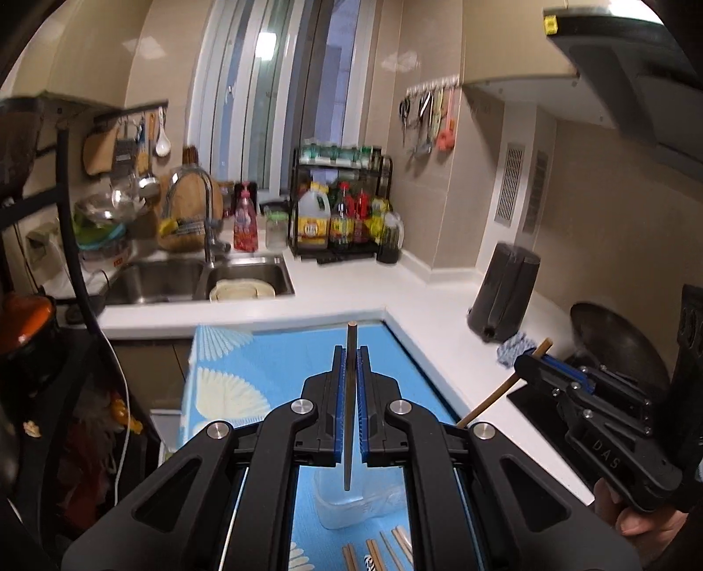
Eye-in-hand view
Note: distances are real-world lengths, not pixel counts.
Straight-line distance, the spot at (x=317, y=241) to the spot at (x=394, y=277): 32.7 cm.
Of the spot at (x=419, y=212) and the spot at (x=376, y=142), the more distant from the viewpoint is the spot at (x=376, y=142).
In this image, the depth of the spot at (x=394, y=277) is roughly 96.6 cm.
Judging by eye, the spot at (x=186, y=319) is 58.8 cm from the camera.
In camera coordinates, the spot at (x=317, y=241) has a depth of 103.2 cm.
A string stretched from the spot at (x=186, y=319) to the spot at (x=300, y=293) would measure 33.8 cm.
